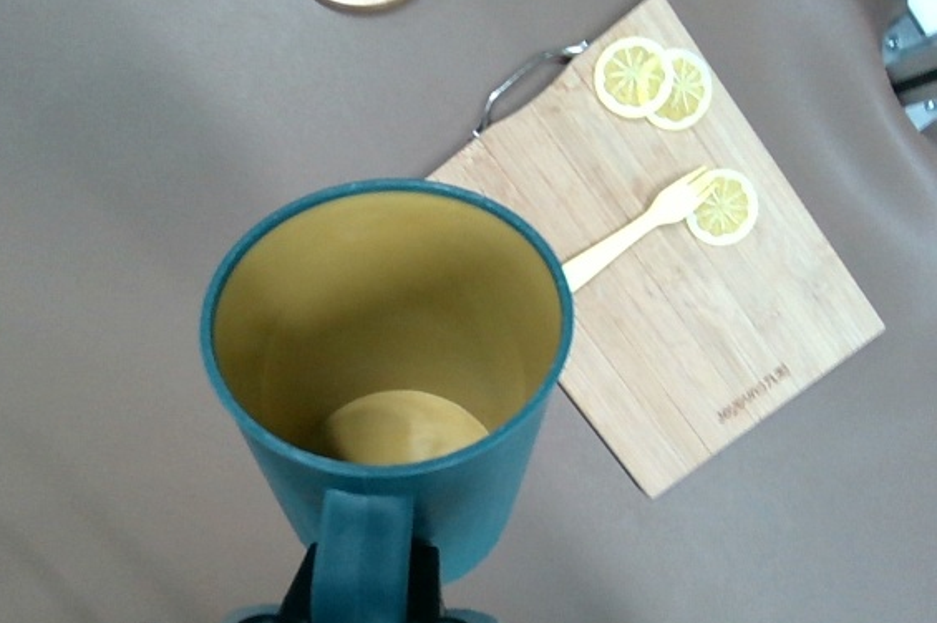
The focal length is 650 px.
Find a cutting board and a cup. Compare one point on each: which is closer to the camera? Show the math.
Cutting board: pixel (699, 338), depth ≈ 52.8 cm
Cup: pixel (385, 323), depth ≈ 19.4 cm
Compare the depths: 19.4 < 52.8
Answer: cup
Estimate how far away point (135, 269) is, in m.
0.526
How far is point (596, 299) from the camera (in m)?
0.520
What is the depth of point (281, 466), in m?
0.127
